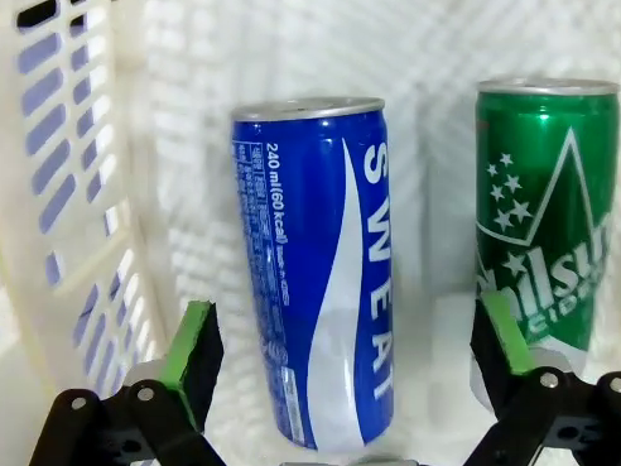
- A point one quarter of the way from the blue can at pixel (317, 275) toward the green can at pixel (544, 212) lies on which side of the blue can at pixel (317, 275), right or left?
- right
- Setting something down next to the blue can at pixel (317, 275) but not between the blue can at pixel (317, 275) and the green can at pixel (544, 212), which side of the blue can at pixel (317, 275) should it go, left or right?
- left
